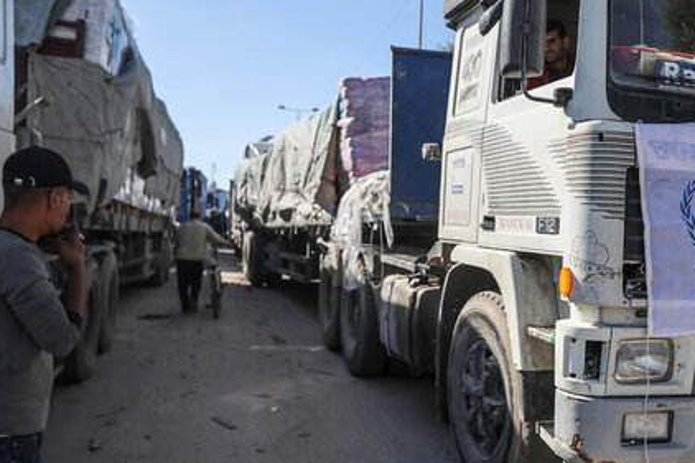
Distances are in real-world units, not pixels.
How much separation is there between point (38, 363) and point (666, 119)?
2.69 meters

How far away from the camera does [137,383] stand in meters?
7.48

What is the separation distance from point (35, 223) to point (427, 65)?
16.1 feet

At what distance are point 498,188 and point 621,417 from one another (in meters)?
1.61

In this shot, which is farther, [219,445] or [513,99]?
[219,445]

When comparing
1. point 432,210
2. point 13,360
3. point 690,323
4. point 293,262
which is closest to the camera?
point 13,360

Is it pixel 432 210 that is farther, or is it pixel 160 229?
pixel 160 229

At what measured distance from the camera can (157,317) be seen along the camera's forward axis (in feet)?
39.2

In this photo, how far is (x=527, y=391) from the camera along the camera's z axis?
369 centimetres

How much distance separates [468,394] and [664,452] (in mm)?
1530

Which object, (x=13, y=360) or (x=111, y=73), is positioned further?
(x=111, y=73)

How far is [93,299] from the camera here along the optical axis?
8.11 metres

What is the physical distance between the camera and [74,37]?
6917 millimetres

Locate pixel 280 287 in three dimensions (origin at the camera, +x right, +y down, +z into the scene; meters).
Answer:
(-1.35, 1.20, 16.96)

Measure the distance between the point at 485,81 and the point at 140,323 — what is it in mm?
7884

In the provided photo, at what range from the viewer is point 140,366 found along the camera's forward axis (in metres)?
8.23

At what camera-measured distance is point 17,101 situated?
673 centimetres

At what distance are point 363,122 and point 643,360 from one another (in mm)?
6528

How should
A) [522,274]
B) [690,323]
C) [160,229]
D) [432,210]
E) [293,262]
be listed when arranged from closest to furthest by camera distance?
[690,323] → [522,274] → [432,210] → [293,262] → [160,229]

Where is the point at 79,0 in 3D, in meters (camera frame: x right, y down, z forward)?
(-2.21, -1.96, 6.88)

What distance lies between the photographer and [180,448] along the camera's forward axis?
547cm

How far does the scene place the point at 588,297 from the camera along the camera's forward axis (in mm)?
3205

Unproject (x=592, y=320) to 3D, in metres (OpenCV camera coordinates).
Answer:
(1.08, 0.39, 3.25)
